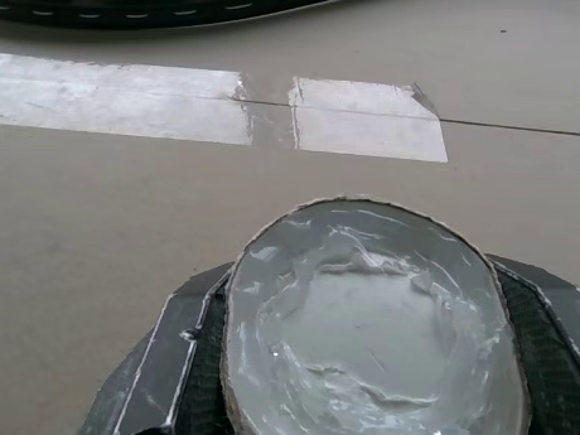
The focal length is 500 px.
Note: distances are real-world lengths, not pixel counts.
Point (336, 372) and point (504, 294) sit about 33 mm from each other.
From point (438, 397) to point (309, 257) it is 31 mm.
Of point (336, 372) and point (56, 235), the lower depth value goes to point (336, 372).
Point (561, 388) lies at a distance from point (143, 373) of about 55 mm.
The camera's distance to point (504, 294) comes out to 84 mm.
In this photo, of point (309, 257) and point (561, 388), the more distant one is point (309, 257).
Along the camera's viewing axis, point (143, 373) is 65 mm out.
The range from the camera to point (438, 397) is 72 mm.
